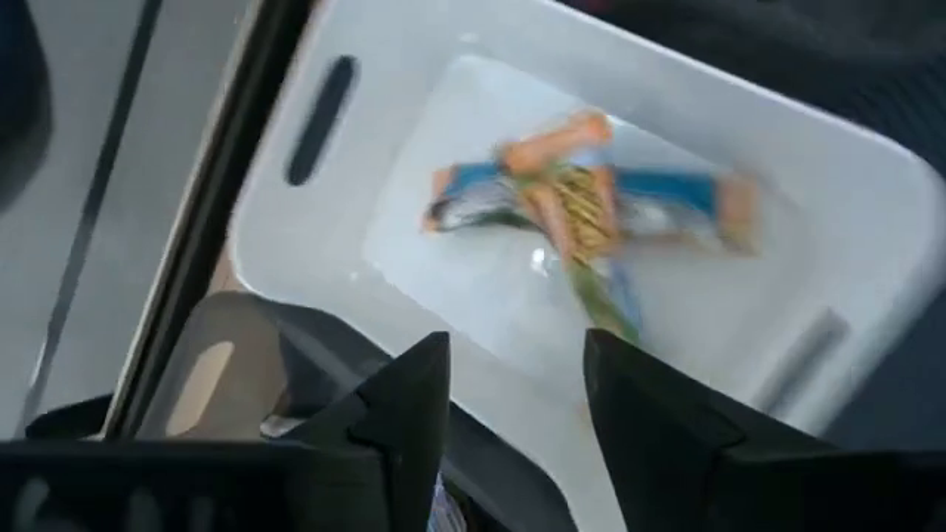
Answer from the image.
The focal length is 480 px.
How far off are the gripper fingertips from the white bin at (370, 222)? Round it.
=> 15 centimetres
